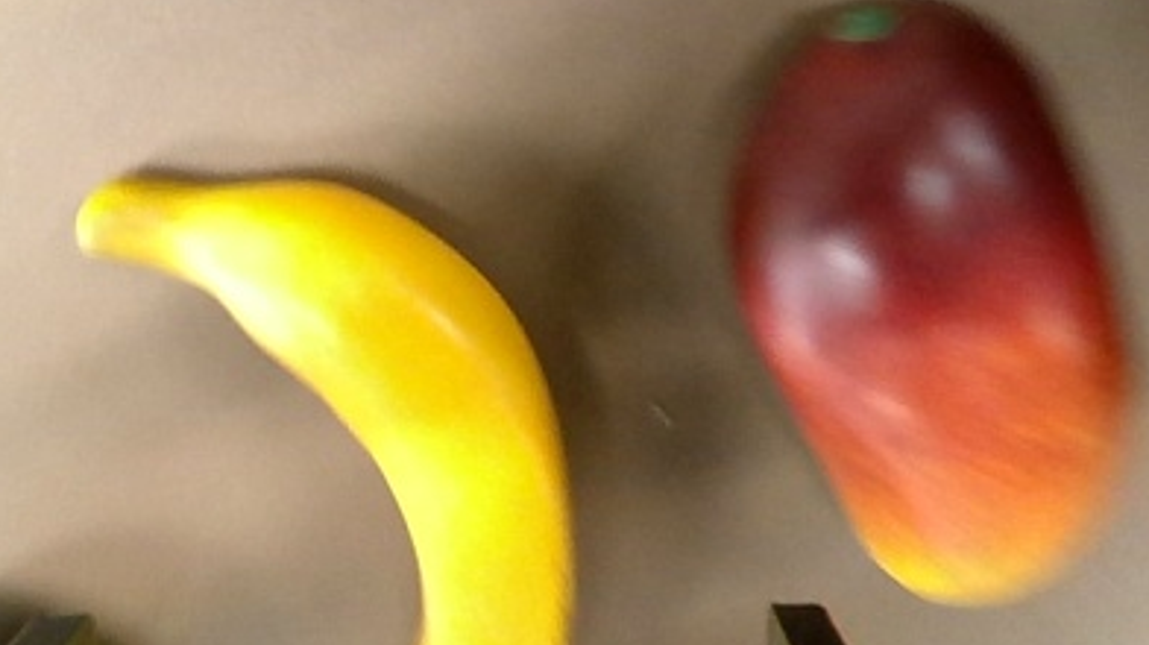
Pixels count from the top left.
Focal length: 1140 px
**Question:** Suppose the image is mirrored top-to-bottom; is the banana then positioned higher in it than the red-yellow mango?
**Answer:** yes

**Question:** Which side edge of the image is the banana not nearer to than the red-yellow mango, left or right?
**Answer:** right

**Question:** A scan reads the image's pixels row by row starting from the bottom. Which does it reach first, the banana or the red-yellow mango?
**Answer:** the banana

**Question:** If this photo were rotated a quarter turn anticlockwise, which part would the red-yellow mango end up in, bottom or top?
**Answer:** top

